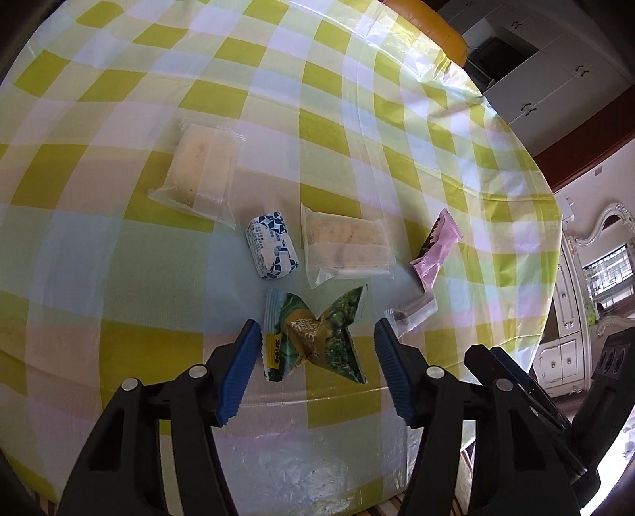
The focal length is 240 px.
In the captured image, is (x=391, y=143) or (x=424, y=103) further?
(x=424, y=103)

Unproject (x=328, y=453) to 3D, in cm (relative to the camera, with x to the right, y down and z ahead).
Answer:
(0.6, 11.4, 11.5)

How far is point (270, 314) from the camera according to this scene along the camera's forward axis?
0.124 meters

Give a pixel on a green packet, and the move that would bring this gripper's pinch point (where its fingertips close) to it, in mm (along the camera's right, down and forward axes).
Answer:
[317, 333], offset (0, -4, -25)

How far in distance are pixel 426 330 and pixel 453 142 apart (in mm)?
342

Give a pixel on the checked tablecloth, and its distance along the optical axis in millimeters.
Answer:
(118, 278), 95 millimeters

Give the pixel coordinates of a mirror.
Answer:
(595, 278)

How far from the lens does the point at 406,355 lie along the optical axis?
86 millimetres

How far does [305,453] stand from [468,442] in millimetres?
198

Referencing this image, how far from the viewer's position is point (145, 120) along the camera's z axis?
127 mm

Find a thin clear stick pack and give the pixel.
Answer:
[412,313]

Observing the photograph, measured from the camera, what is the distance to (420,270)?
0.200 metres

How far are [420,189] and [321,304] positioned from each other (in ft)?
0.695

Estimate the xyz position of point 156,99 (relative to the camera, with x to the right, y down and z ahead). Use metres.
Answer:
(-0.136, -0.139, 0.137)

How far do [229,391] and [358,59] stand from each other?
1.416 ft

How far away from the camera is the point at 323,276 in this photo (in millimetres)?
146

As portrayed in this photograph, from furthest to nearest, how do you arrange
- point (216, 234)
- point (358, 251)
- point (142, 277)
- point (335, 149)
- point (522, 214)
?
point (522, 214) → point (335, 149) → point (358, 251) → point (216, 234) → point (142, 277)

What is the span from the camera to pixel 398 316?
6.62 inches

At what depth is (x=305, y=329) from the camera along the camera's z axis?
11.1cm

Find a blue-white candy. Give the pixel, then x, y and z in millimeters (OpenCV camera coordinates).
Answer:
(272, 246), at (-25, -10, 132)

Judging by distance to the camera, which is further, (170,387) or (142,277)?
(142,277)

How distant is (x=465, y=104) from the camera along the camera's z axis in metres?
0.352

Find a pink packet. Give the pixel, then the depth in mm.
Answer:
(436,249), 202 mm
